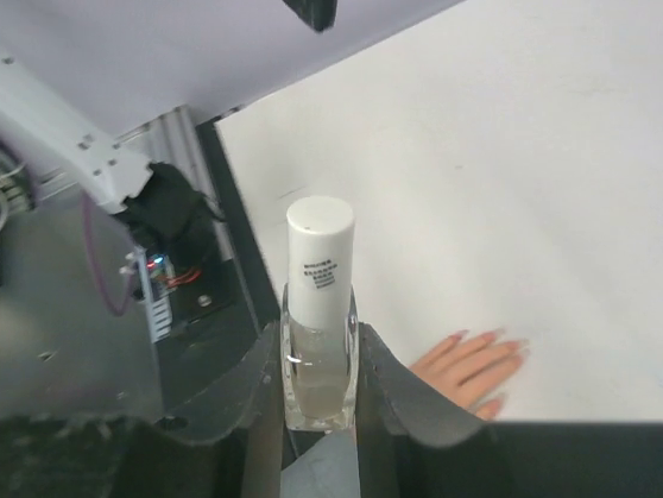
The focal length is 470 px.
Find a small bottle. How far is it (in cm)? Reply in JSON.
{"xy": [320, 323], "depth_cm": 11.6}
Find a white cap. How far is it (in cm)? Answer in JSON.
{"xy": [320, 220], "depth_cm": 10.3}
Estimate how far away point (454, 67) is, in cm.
66.7
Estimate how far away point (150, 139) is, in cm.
77.4
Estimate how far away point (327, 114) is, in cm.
68.9
